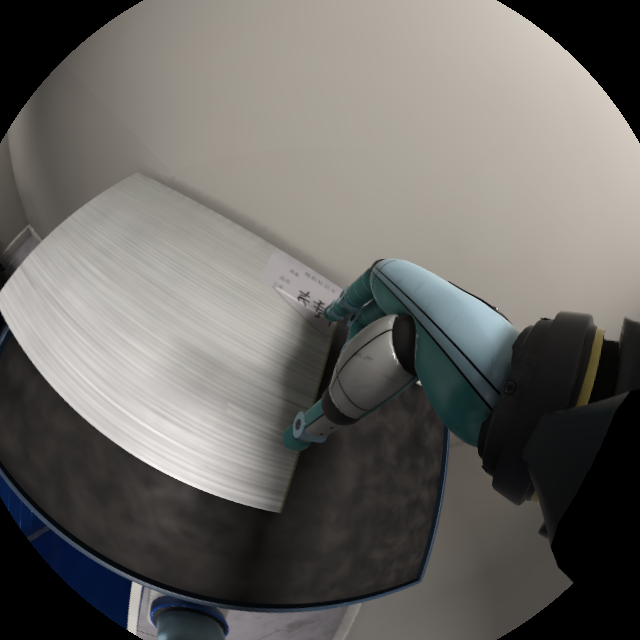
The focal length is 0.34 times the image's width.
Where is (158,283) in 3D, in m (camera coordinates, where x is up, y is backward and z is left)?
(0.037, -0.179, 0.163)

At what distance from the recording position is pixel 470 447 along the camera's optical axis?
0.904 meters

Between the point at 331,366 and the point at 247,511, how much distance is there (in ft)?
0.662

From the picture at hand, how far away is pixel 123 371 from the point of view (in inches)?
5.12

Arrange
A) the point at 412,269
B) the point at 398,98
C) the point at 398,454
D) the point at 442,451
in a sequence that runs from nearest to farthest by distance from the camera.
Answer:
the point at 412,269
the point at 398,98
the point at 398,454
the point at 442,451

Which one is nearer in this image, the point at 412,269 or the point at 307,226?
the point at 412,269

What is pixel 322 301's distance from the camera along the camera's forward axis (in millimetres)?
284

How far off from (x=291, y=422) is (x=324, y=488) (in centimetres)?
9.8

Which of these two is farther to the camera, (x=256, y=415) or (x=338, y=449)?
(x=338, y=449)

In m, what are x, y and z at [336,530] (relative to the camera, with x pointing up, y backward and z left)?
(-0.247, -0.174, -0.019)

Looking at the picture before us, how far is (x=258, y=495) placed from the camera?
14.3 cm

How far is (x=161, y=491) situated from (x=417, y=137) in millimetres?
416

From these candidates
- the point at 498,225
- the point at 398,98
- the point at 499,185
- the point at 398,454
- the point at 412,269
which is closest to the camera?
the point at 412,269

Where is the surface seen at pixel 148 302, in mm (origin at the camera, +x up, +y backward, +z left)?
(17, -166, 165)

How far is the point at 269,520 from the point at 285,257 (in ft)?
1.036

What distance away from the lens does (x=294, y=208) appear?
0.255m

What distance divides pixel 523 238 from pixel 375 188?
0.205 metres

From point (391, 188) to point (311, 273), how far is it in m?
0.153

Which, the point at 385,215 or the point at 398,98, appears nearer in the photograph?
the point at 398,98

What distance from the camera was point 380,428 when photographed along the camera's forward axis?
274 mm

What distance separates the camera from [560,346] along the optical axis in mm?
30

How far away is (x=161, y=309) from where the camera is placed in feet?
0.563

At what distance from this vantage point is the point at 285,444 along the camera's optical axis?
0.150 meters
